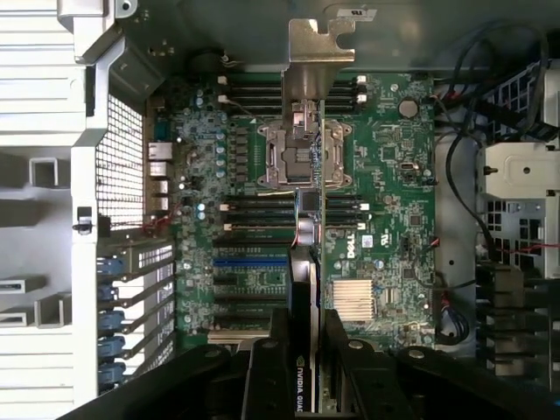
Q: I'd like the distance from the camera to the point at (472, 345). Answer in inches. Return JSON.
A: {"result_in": 14.8}
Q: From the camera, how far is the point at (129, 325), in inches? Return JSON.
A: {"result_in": 10.7}
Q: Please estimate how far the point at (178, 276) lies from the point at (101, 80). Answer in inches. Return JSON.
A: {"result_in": 8.4}
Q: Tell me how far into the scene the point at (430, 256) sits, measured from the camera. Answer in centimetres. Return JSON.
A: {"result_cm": 37.8}
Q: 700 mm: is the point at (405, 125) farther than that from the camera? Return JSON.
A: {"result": false}
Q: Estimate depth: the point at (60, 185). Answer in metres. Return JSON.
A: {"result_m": 0.363}
